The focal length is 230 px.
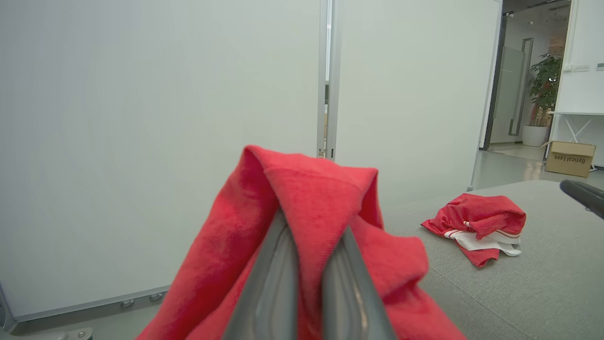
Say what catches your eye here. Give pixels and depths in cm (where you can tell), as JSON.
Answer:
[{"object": "cardboard box", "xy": [569, 157]}, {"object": "potted plant", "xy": [543, 89], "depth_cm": 383.2}]

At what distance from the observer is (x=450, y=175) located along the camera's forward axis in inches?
48.20

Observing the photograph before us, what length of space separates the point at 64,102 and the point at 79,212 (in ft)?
0.97

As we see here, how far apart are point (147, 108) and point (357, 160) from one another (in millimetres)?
750

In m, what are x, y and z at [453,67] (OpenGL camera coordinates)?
(0.719, 0.454, -1.075)

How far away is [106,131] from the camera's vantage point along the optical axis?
59.7 centimetres

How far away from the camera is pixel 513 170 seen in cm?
263.6

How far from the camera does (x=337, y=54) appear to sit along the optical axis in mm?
827

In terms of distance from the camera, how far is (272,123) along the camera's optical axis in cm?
78.3

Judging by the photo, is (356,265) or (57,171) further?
(57,171)

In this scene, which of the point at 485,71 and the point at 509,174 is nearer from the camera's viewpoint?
the point at 485,71

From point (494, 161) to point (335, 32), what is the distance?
11.240 feet

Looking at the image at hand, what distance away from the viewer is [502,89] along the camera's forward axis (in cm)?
382.3

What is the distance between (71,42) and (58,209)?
435mm

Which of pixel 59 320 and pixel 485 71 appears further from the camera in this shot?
pixel 485 71

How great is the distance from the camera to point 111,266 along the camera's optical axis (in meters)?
0.67

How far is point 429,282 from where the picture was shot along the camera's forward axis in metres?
0.46

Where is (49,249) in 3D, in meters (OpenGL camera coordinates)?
(-0.698, -0.239, -0.591)
